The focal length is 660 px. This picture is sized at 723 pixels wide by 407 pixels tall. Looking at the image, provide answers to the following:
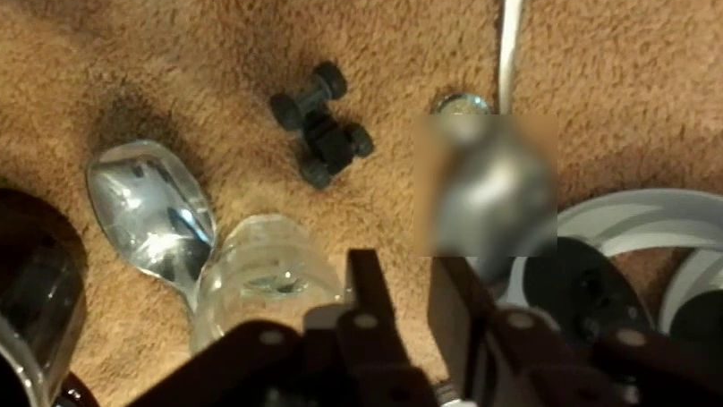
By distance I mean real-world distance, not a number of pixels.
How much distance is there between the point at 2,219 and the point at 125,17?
0.077 metres

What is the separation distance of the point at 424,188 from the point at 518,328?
0.405 ft

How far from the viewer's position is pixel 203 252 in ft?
0.764

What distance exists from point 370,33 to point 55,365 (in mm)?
144

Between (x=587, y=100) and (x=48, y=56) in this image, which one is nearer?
(x=48, y=56)

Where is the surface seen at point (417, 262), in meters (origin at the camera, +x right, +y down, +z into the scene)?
(0.021, 0.023, 0.259)

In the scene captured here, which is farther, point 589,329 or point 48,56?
point 589,329

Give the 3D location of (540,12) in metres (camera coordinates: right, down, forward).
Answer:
(0.059, -0.064, 0.232)

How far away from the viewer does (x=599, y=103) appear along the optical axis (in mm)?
247

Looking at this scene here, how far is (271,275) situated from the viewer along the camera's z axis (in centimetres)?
19.3

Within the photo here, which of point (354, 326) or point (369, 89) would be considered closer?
point (354, 326)

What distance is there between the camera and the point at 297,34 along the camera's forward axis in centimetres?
22.0

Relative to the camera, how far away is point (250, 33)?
214mm

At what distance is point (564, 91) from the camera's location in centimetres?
24.4

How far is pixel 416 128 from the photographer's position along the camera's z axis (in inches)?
9.45

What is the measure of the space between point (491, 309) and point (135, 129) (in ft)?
0.470

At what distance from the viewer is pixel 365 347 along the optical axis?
0.387 ft

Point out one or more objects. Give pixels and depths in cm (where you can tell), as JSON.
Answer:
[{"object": "small clear glass", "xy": [266, 273]}, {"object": "dark mug", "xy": [15, 258], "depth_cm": 18.1}, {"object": "spoon", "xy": [147, 206], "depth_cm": 21.3}]
